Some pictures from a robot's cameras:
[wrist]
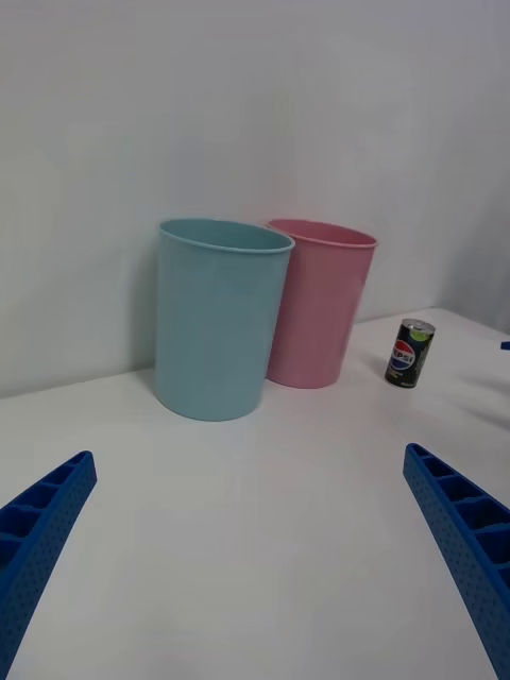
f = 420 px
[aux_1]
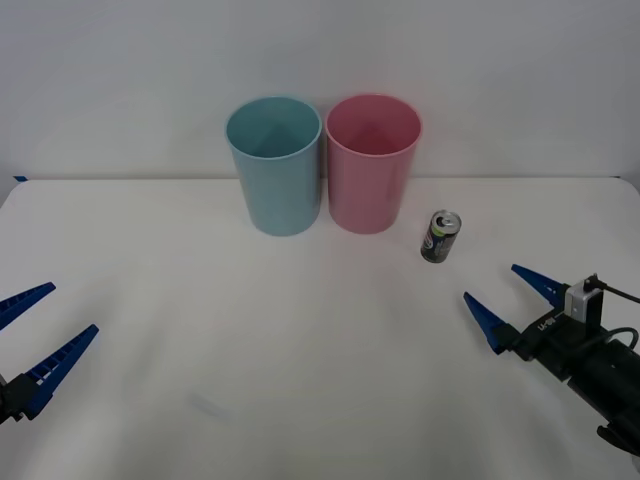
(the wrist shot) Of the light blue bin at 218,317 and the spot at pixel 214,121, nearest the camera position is the light blue bin at 218,317.
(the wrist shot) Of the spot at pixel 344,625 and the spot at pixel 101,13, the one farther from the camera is the spot at pixel 101,13.
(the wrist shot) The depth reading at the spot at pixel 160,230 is 18 inches.
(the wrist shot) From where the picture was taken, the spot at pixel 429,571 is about 14 inches away.
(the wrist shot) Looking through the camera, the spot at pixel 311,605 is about 12 inches away.
